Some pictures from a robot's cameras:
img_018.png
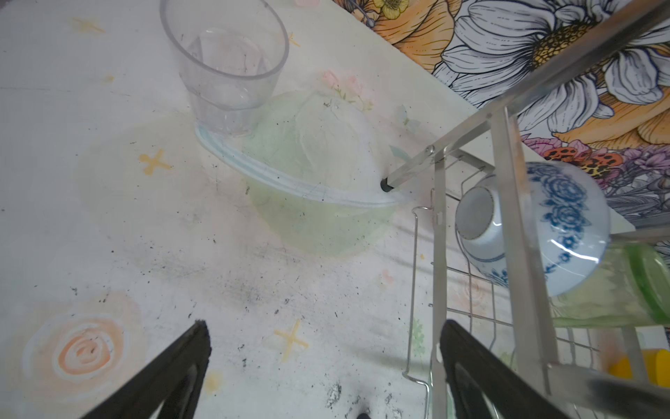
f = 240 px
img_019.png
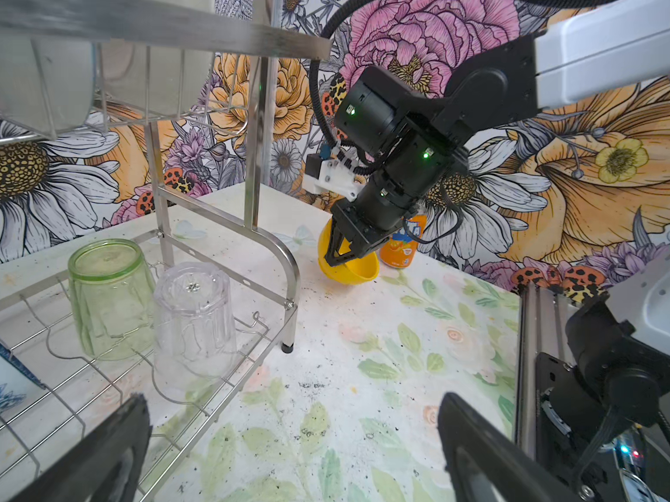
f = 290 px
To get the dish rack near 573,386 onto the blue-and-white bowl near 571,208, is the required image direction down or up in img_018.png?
Up
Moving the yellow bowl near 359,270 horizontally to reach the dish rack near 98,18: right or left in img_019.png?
Left
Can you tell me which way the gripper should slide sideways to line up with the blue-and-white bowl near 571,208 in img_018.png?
Right
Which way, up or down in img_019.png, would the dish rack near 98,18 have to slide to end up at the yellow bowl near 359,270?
Down
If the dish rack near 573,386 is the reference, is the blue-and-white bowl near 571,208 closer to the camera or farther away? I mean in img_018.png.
Farther
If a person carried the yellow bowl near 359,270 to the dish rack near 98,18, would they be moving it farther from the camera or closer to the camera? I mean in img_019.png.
Closer
